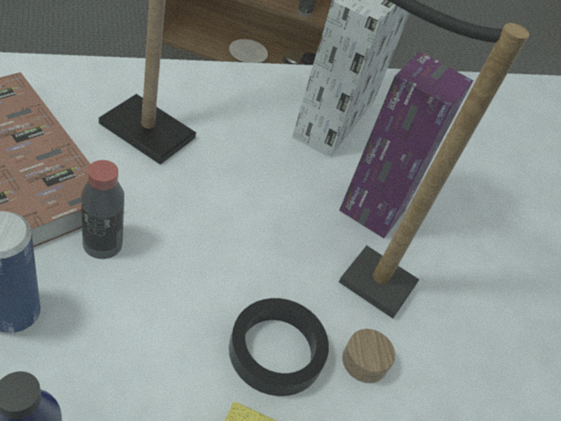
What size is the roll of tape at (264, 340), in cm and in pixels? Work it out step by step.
Real size ≈ 10.2 cm
Edge pixels: (234, 325), (322, 369)
Apparent size = √((322 − 234)² + (369 − 325)²) = 98 px
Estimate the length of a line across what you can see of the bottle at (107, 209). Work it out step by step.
Real size ≈ 4.3 cm
Edge pixels: (81, 209), (123, 209)
Apparent size = 123 − 81 = 42 px
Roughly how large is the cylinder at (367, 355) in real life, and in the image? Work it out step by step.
Real size ≈ 5.7 cm
Edge pixels: (353, 377), (382, 334)
Apparent size = √((382 − 353)² + (377 − 334)²) = 52 px
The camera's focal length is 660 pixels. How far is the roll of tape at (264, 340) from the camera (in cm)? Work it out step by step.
Depth = focal length × real size ÷ apparent size = 660 × 10.2 ÷ 98 = 68.7 cm
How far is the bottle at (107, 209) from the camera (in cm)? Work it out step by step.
Depth = focal length × real size ÷ apparent size = 660 × 4.3 ÷ 42 = 67.6 cm
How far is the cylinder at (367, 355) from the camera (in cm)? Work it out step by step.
Depth = focal length × real size ÷ apparent size = 660 × 5.7 ÷ 52 = 72.3 cm
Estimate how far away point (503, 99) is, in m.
1.111
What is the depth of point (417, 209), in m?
0.684
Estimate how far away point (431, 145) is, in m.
0.727
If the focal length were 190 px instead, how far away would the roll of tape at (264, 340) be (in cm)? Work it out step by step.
Depth = focal length × real size ÷ apparent size = 190 × 10.2 ÷ 98 = 19.8 cm
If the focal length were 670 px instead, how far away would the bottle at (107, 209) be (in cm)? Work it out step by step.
Depth = focal length × real size ÷ apparent size = 670 × 4.3 ÷ 42 = 68.6 cm
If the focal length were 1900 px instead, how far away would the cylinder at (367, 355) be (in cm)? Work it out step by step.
Depth = focal length × real size ÷ apparent size = 1900 × 5.7 ÷ 52 = 208.3 cm
